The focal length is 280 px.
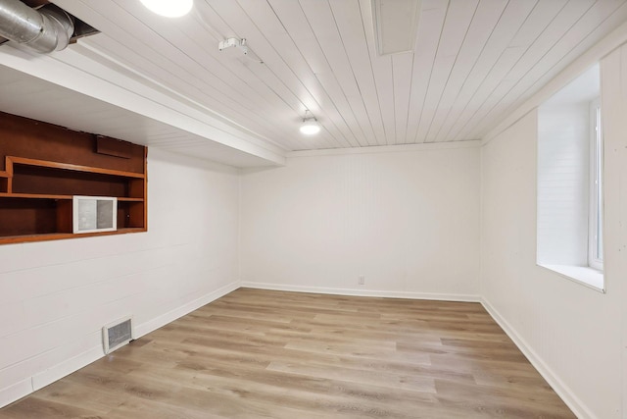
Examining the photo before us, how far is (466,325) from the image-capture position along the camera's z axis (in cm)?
340

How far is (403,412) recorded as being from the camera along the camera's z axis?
198 centimetres

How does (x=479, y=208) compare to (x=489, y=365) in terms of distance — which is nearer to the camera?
(x=489, y=365)

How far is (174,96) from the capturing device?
2.39 metres

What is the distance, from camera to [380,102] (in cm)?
263

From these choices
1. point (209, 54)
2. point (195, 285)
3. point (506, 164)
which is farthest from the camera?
point (195, 285)

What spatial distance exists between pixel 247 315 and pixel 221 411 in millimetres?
1819

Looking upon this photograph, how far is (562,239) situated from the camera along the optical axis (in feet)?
7.89

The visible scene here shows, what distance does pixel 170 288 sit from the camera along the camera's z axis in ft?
11.9

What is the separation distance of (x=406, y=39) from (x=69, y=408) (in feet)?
10.9

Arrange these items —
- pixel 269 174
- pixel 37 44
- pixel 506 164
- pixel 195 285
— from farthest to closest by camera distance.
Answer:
pixel 269 174 → pixel 195 285 → pixel 506 164 → pixel 37 44

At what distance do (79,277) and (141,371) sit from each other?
102 cm

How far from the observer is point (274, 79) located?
6.98 feet

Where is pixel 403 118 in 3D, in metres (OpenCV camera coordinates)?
(0.98, -1.00, 3.12)

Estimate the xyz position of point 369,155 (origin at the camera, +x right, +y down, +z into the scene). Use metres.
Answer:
(0.91, -0.87, 4.58)

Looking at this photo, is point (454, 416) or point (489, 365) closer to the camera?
point (454, 416)

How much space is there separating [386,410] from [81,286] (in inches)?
110

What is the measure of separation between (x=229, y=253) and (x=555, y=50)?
4649 millimetres

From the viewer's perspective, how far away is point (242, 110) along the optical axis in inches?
110

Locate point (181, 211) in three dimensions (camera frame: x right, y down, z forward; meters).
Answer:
(-1.78, 0.03, 3.83)

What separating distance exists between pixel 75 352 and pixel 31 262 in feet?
2.99

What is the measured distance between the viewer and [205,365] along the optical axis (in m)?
2.59
